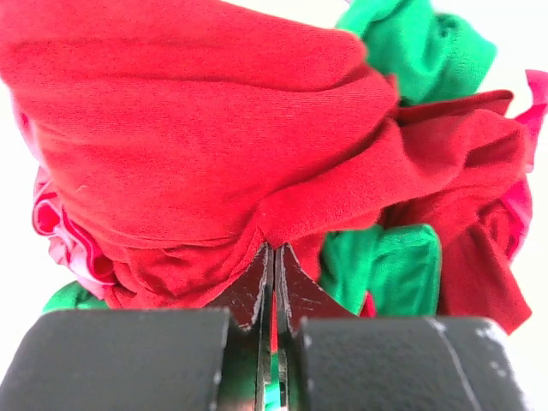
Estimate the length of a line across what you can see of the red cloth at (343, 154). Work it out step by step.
Actual span ≈ 25.0 cm
Edges: (42, 154), (524, 154)
Span in the image = 524 - 42 = 482 px
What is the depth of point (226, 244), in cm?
16.3
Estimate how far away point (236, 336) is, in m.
0.040
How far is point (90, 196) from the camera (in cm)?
15.3
